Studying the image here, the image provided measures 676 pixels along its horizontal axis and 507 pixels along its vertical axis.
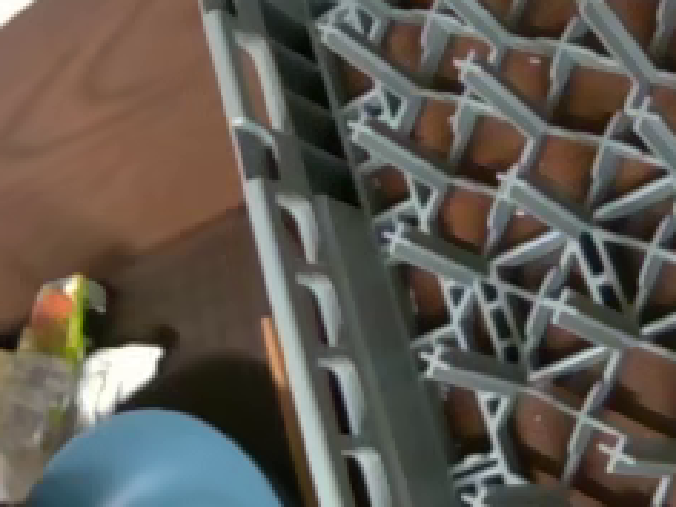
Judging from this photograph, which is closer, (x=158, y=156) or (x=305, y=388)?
(x=305, y=388)

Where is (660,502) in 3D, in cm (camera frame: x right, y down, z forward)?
(12.8, 9.9, 36.9)

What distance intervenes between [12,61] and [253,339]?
0.335 meters

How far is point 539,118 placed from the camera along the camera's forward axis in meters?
0.417

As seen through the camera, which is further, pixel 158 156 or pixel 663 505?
pixel 158 156

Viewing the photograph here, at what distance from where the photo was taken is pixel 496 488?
0.370m

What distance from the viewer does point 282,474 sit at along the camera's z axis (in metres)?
0.481

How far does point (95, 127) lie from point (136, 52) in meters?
0.057

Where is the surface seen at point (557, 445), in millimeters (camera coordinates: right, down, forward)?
(95, 83, 403)

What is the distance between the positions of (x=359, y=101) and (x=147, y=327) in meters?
0.188

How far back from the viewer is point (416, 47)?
48.0 centimetres

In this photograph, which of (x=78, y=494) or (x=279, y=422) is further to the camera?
(x=78, y=494)

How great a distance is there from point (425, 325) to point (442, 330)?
0.057 feet

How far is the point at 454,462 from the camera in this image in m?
0.420

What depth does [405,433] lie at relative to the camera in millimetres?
407

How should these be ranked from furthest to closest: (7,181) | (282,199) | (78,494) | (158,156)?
(7,181)
(158,156)
(78,494)
(282,199)

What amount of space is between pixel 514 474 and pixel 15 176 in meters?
0.431

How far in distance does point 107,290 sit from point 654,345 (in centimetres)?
33.7

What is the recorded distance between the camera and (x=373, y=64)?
0.453 m

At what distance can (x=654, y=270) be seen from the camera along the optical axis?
0.385 m

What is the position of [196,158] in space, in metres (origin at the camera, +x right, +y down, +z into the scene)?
(-0.086, -0.058, 0.569)

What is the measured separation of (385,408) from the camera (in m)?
0.404

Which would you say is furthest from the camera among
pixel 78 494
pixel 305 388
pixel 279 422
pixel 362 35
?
pixel 78 494
